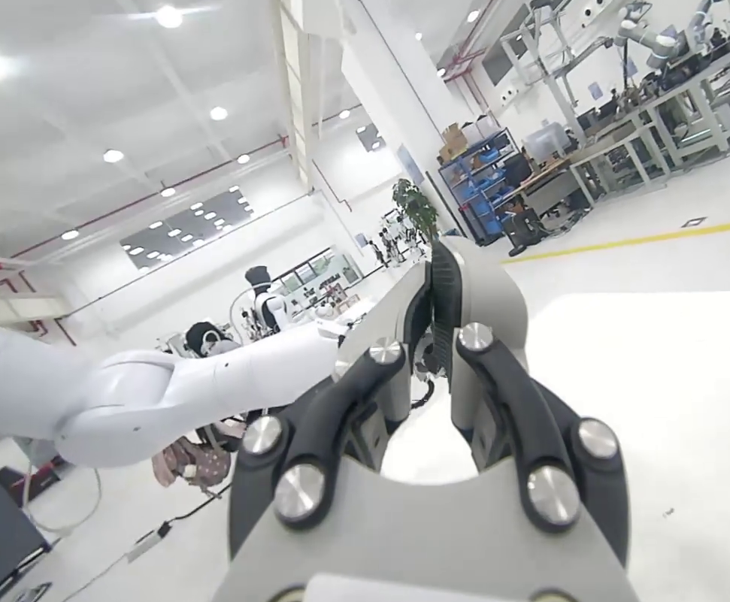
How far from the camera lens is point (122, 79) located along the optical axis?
462.0 cm

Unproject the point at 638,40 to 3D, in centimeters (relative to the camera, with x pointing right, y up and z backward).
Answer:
(291.1, 279.2, -275.4)

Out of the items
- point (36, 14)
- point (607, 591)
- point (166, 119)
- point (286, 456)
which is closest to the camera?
point (607, 591)

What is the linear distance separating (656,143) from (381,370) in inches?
190.23

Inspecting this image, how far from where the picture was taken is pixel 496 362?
79mm

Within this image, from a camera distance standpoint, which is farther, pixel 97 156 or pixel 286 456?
pixel 97 156

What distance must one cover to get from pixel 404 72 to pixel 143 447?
4789 millimetres

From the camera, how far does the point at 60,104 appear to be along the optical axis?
4.623m

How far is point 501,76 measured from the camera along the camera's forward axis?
5.533 metres

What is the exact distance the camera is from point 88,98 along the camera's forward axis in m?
4.703

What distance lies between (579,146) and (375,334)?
4857 mm

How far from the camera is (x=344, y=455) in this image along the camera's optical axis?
2.89 inches

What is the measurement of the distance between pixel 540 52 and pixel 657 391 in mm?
5465

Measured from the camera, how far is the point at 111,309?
275.68 inches

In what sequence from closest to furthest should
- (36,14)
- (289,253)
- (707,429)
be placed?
(707,429)
(36,14)
(289,253)

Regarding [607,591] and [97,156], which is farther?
[97,156]

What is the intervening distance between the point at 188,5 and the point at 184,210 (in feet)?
12.681

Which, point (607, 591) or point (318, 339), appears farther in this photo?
point (318, 339)

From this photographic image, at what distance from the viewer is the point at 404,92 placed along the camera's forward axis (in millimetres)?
4030

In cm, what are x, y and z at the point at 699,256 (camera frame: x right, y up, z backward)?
(207.2, 26.0, -169.3)

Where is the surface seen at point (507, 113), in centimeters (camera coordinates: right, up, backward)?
(264.2, 350.6, -546.4)

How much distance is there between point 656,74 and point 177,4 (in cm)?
554.8

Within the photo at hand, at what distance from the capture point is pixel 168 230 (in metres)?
7.221
